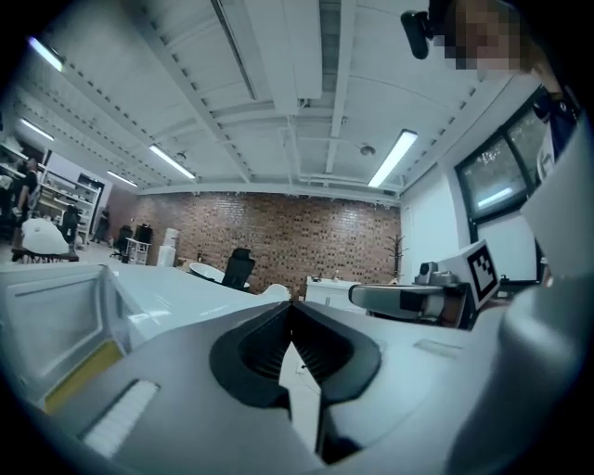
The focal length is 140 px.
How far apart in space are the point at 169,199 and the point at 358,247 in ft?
17.037

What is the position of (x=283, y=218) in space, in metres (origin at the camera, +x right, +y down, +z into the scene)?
(-0.212, -0.355, 2.822)

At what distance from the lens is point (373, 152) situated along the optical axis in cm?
149.9

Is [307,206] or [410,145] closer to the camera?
[410,145]

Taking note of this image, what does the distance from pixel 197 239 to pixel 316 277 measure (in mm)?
2802

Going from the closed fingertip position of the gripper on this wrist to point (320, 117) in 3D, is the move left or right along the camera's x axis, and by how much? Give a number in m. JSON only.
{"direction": "right", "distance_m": 0.347}

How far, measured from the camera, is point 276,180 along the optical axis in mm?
3085

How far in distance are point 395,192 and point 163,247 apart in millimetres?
5312

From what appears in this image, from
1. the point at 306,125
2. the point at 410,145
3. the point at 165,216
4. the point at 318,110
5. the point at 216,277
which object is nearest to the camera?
the point at 410,145

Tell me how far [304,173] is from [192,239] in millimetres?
2953

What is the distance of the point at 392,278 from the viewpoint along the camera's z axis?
2334 mm

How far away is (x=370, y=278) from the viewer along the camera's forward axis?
240.3 cm

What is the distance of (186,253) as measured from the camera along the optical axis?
9.564 feet

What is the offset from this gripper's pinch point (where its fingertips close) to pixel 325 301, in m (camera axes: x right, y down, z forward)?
(0.473, 0.964, 1.910)

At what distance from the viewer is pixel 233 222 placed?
293.3 centimetres

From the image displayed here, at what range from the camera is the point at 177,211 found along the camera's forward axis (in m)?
3.205

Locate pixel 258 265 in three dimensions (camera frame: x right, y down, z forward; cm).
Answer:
(-69.9, 59.0, 269.7)

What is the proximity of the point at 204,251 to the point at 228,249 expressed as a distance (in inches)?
25.45

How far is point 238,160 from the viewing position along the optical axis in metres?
2.505

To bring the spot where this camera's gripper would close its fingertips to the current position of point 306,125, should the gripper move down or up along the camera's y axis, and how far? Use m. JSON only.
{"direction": "up", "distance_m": 1.616}

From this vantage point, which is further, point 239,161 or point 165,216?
point 165,216

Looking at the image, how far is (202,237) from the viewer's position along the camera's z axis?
2946 millimetres

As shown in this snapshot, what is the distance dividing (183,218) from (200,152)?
1.773 m

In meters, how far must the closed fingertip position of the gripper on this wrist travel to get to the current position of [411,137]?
1.918

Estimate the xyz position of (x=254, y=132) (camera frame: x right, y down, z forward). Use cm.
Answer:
(-61.7, -164.0, 188.7)

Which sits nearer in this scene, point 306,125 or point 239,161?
point 306,125

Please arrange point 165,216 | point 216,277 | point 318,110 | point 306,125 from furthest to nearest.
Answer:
point 165,216
point 216,277
point 306,125
point 318,110
